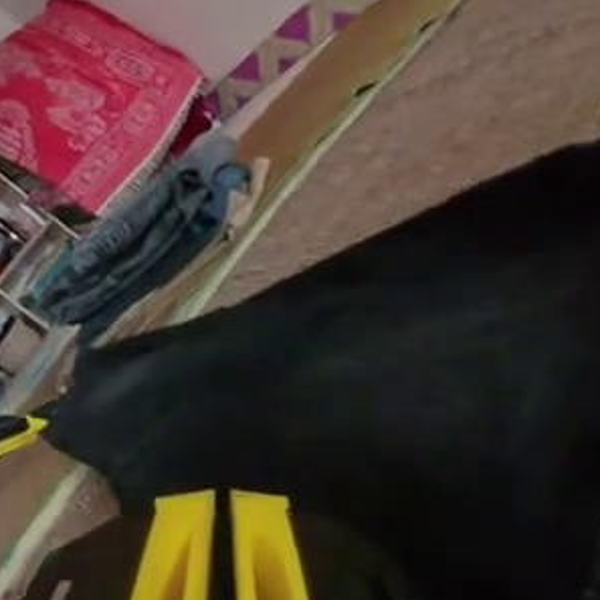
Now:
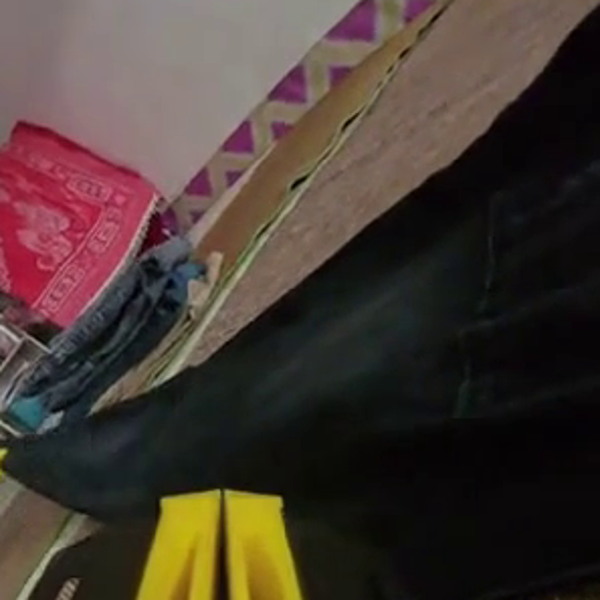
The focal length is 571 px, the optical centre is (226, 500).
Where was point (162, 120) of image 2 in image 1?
[211, 0]
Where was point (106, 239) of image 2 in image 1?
[142, 120]
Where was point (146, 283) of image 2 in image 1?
[181, 196]
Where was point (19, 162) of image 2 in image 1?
[53, 35]
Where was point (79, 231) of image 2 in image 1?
[115, 110]
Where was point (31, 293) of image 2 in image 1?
[59, 174]
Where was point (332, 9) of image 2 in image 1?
out of view
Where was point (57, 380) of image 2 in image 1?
[76, 293]
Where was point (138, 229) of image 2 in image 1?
[178, 112]
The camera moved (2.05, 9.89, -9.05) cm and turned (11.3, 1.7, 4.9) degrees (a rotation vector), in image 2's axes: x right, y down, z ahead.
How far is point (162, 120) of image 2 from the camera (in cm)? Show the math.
In image 1: (211, 0)
Lens distortion: too large to triangulate
Depth ≈ 290.4 cm
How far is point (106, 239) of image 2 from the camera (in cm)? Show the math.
In image 1: (142, 120)
Lens distortion: too large to triangulate
Depth ≈ 336.9 cm
